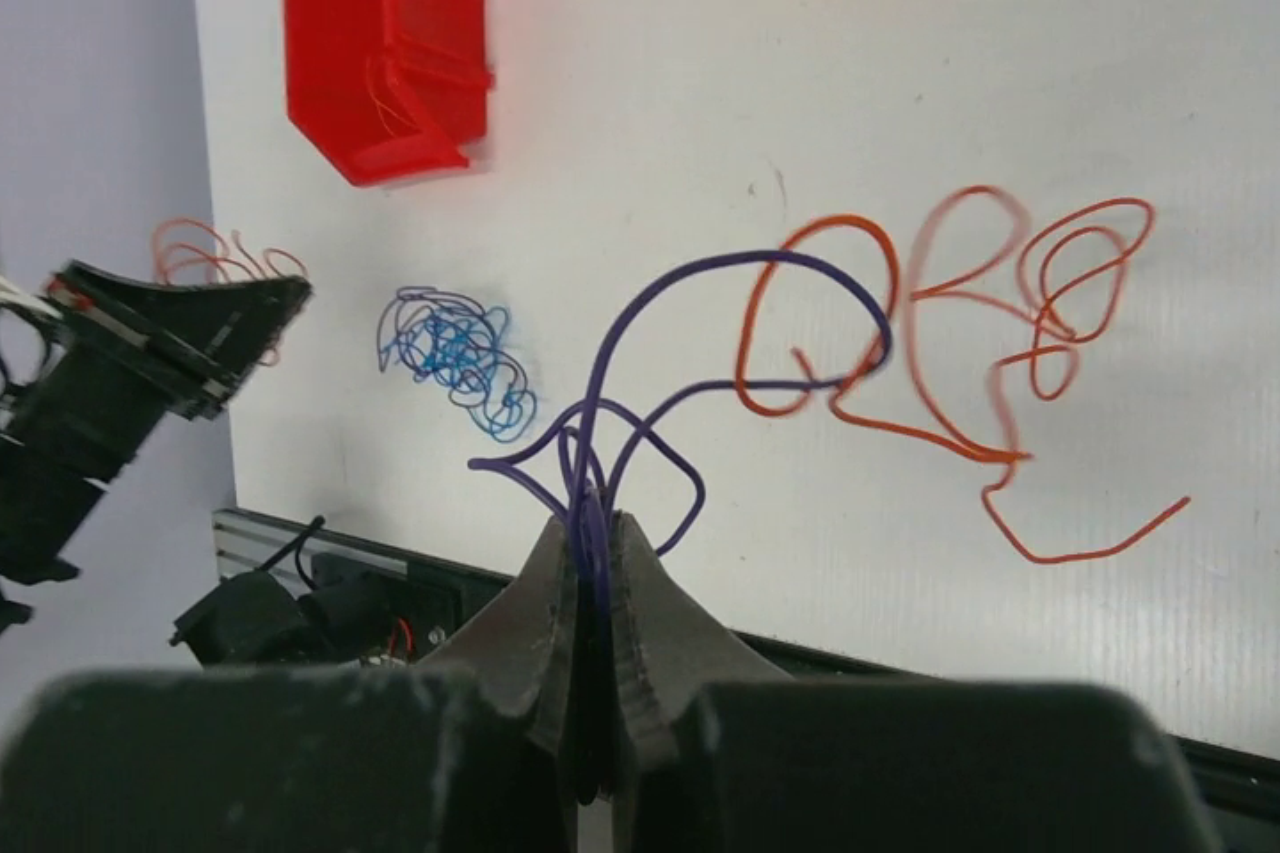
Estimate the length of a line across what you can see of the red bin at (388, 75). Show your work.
Real span ≈ 13.6 cm
Edges: (287, 93), (486, 93)
Span in pixels = 486 − 287 = 199 px
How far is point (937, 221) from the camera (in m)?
0.330
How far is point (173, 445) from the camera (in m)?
0.804
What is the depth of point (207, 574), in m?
0.845
